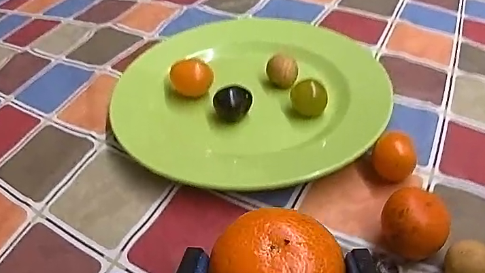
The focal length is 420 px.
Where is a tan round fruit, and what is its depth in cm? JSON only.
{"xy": [469, 264], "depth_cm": 19.9}
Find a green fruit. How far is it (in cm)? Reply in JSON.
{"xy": [309, 97], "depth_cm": 30.2}
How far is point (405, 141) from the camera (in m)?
0.26
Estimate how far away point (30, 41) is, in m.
0.44
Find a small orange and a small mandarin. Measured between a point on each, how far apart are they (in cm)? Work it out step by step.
Small orange: at (191, 77), depth ≈ 31.6 cm
Small mandarin: at (394, 155), depth ≈ 25.7 cm
Gap across the image ≈ 15.2 cm
Depth gap = 31.6 − 25.7 = 5.9 cm
Total distance = √(gap across the image² + depth gap²) = √(15.2² + 5.9²) = 16.3 cm
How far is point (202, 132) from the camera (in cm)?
30.2
